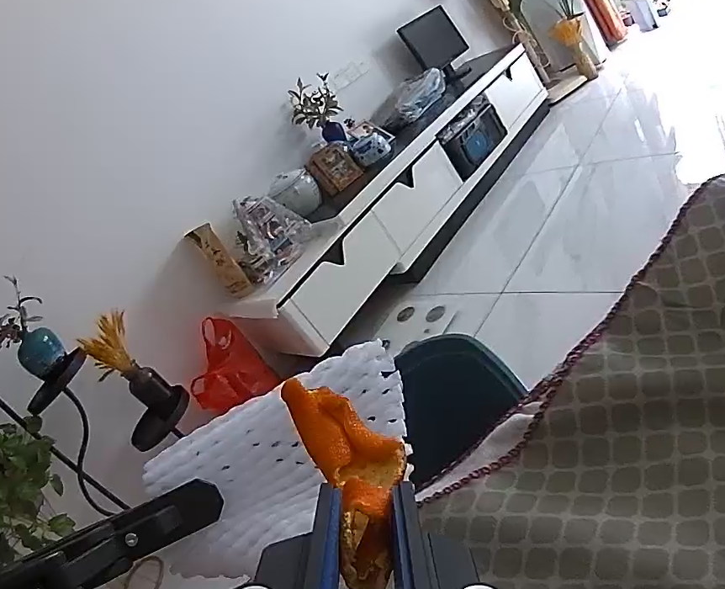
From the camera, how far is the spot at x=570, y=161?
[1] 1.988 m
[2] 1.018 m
1
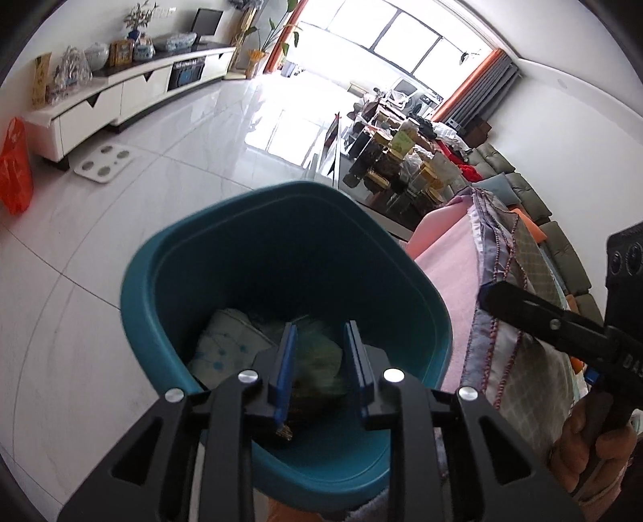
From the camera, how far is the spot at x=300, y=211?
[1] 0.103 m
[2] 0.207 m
2
